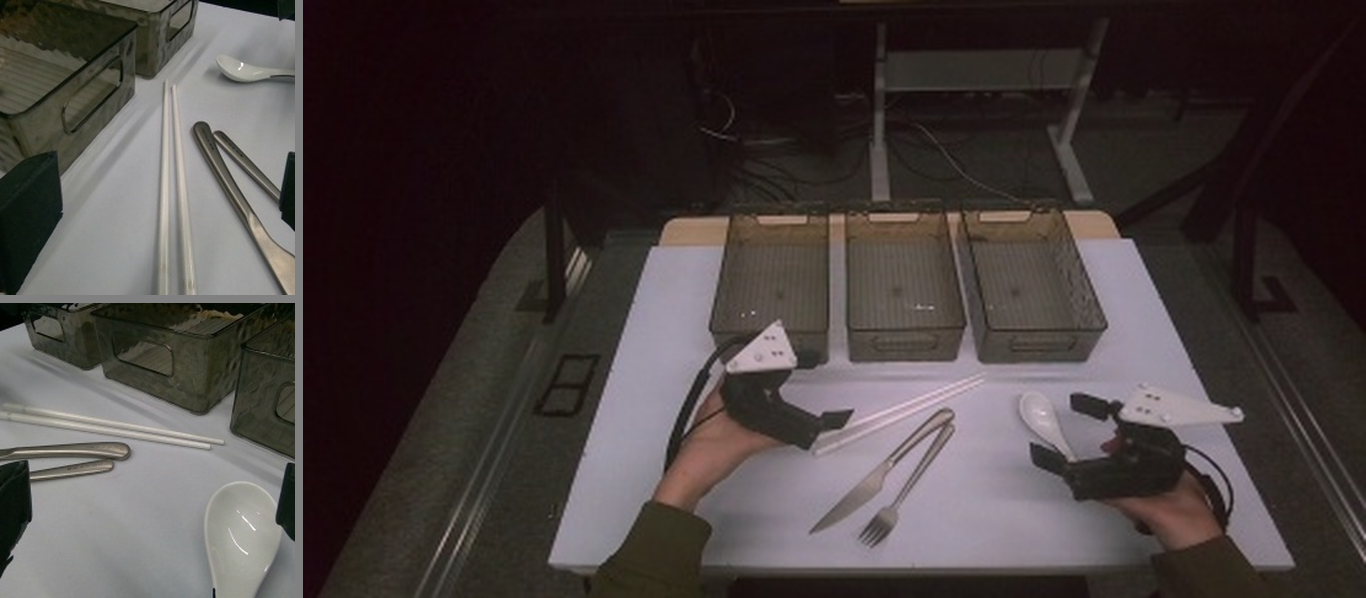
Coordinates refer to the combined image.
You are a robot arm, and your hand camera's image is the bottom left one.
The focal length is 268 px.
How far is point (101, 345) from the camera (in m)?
0.31
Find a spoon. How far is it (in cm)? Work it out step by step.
Pixel: (241, 539)
Endpoints: (204, 539), (281, 539)
Size in the image = 281 − 204 = 77 px
Physical size ≈ 4.1 cm
Depth = focal length × physical size ÷ size in the image = 268 × 4.1 ÷ 77 = 14.3 cm
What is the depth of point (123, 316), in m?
0.34
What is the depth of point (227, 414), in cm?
25.3
